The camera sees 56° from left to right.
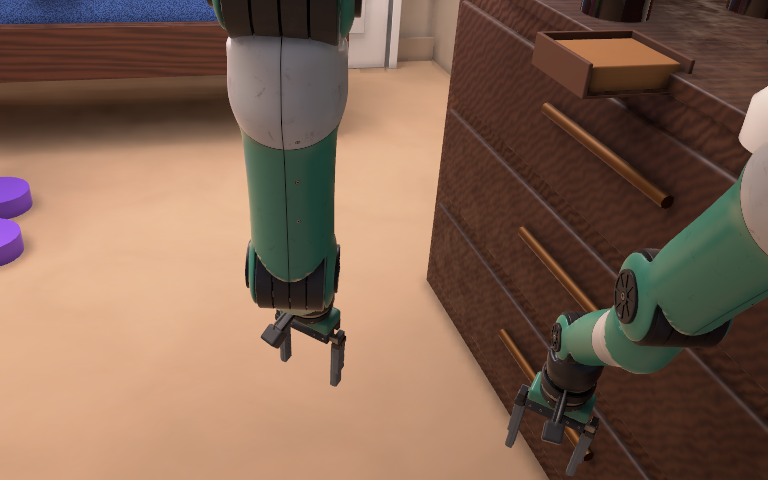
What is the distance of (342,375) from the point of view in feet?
5.680

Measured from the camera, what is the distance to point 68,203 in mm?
2329

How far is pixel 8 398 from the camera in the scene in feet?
5.238

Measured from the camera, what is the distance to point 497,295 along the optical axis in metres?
1.620

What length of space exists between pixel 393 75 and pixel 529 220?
7.562 ft

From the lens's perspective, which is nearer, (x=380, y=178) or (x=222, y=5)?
(x=222, y=5)

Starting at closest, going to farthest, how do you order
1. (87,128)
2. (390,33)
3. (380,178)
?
(380,178), (87,128), (390,33)

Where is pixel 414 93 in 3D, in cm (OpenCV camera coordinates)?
(14.3, -68.6, 340.3)

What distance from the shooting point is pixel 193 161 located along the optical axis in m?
2.644

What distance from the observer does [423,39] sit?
3767 millimetres

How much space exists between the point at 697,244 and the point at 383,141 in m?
2.418

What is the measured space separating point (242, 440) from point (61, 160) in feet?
4.972

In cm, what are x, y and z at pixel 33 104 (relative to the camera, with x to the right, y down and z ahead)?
(-144.1, -55.7, 298.9)

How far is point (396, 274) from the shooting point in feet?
6.925

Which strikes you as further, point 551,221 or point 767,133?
point 551,221

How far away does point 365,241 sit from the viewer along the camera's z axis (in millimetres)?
2254

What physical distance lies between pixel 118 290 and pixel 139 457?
604mm

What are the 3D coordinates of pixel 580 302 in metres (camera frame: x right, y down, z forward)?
(0.339, 0.108, 1.256)

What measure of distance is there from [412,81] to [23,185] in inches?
74.30

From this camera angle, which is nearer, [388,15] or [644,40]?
[644,40]

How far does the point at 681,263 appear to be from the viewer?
0.561 meters

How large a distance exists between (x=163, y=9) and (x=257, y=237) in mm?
2095

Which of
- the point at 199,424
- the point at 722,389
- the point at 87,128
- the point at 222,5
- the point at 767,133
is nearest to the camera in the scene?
the point at 222,5
